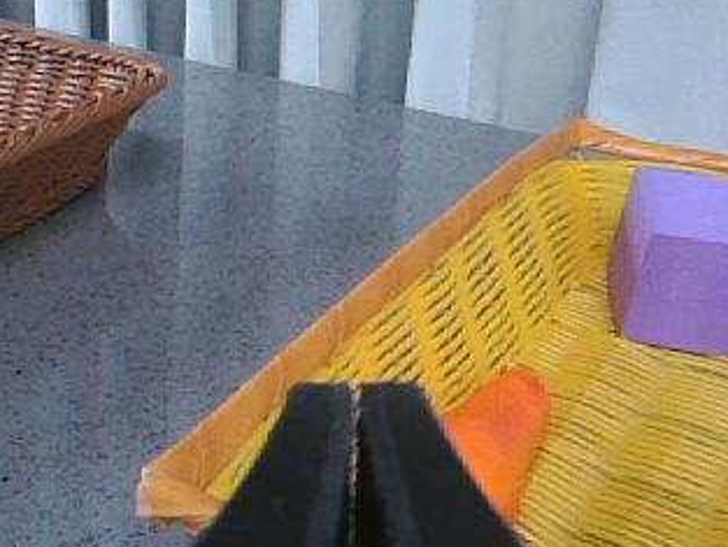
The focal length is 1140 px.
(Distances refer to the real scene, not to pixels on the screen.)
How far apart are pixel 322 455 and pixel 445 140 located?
671 mm

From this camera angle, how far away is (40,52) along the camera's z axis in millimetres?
673

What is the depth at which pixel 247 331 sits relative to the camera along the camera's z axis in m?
0.52

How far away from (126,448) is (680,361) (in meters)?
0.24

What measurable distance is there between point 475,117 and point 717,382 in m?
0.36

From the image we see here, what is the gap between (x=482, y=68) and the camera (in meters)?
0.81

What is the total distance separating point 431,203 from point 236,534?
58.7 cm

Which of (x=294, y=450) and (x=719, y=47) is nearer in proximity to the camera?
(x=294, y=450)

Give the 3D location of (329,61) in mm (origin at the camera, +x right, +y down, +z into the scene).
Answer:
(-26, -158, 843)

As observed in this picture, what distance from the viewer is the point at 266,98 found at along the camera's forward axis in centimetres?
80.6

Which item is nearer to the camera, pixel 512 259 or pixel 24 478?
pixel 24 478

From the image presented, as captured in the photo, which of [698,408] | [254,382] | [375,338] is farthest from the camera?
[698,408]

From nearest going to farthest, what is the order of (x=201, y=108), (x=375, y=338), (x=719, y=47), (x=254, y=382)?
1. (x=254, y=382)
2. (x=375, y=338)
3. (x=719, y=47)
4. (x=201, y=108)

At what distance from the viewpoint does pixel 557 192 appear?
1.854 feet

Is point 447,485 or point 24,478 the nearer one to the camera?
point 447,485

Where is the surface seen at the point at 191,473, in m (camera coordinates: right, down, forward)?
(-0.046, 0.054, 0.314)

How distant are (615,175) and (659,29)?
20.5cm

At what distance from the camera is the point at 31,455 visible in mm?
434

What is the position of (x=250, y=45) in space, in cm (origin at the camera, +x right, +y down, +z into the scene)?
(-8.9, -17.8, 88.3)

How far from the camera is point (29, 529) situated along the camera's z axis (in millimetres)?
400

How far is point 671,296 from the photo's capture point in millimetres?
510

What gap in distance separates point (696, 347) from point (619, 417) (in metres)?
0.07

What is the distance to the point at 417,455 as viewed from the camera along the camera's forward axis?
9.5 centimetres
